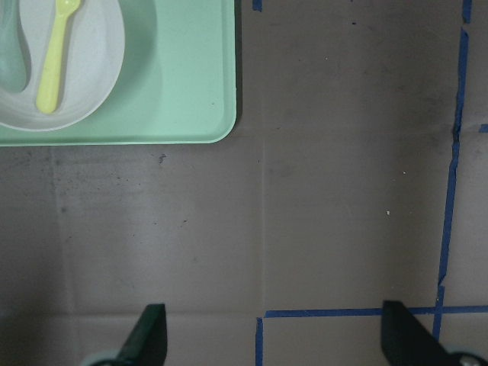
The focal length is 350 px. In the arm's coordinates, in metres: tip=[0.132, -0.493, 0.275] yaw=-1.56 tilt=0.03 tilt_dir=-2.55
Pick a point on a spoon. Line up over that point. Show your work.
Spoon: at (48, 93)
Going straight down, the gripper lands at: (254, 202)
Gap right in the image ≈ -0.229 m
Gap up in the image ≈ 0.136 m
Image right, in the arm's axes = (cos(yaw), sin(yaw)) = (cos(-1.56), sin(-1.56)) = (0.011, -1.000)
Image up, in the arm's axes = (-sin(yaw), cos(yaw)) = (1.000, 0.011)
Move = gap right · image right + gap up · image up = -0.229 · (0.011, -1.000) + 0.136 · (1.000, 0.011) = (0.133, 0.230) m
Goal = tip + move = (0.132, -0.493) + (0.133, 0.230) = (0.265, -0.263) m
Distance to move = √(0.133² + 0.230²) = 0.266 m
Already lined up (within 0.02 m)? 0.266 ≥ 0.02, so no
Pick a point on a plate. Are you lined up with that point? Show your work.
Plate: at (95, 40)
Going straight down, the gripper lands at: (254, 202)
Gap right in the image ≈ -0.172 m
Gap up in the image ≈ 0.193 m
Image right, in the arm's axes = (cos(yaw), sin(yaw)) = (cos(-1.56), sin(-1.56)) = (0.011, -1.000)
Image up, in the arm's axes = (-sin(yaw), cos(yaw)) = (1.000, 0.011)
Move = gap right · image right + gap up · image up = -0.172 · (0.011, -1.000) + 0.193 · (1.000, 0.011) = (0.191, 0.174) m
Goal = tip + move = (0.132, -0.493) + (0.191, 0.174) = (0.323, -0.319) m
Distance to move = √(0.191² + 0.174²) = 0.258 m
Lined up (within 0.02 m)? 0.258 ≥ 0.02, so no
